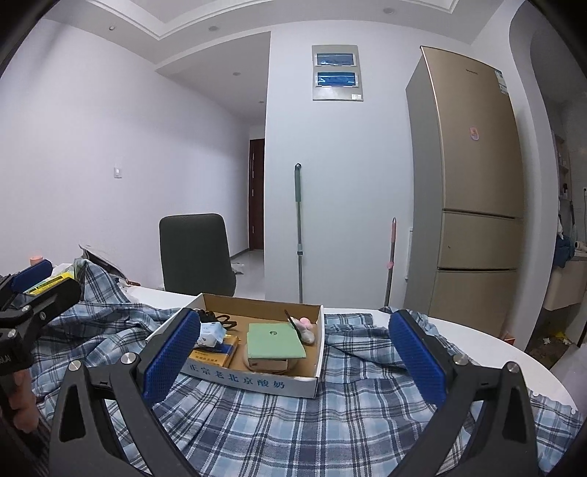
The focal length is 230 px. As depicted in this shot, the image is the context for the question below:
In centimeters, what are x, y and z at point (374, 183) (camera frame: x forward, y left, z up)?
(127.1, -49.8, 37.4)

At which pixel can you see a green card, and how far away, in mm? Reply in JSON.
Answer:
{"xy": [275, 339], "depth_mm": 279}

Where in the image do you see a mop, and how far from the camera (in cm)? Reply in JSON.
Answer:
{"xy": [299, 235], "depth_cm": 141.8}

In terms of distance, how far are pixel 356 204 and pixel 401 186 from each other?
0.31 meters

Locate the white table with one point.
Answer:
(495,345)

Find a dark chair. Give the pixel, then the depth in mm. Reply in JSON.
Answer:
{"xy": [196, 253], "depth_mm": 1083}

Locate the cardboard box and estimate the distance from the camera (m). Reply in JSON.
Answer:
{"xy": [253, 382], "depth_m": 0.228}

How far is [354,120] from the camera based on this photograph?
1222mm

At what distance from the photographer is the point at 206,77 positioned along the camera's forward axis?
6.285 ft

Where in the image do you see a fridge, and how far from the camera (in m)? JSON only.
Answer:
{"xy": [473, 191], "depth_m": 0.707}

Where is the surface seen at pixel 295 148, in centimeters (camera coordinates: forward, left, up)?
(133.9, -1.8, 61.6)

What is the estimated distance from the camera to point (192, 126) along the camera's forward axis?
232.5 cm

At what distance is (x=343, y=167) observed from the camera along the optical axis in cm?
129.8

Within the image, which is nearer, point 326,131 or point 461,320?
point 461,320

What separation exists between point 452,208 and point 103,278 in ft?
3.72

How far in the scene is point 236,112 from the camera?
320.5cm

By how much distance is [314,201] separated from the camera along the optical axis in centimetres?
137.5

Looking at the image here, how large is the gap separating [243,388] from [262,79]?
2.90 meters

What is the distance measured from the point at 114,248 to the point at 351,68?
7.495 feet

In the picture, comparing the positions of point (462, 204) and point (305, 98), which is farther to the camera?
point (305, 98)

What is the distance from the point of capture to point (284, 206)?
142.2 cm

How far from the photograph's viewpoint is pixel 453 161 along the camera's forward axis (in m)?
0.71

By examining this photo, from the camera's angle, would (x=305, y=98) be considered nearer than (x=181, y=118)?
Yes
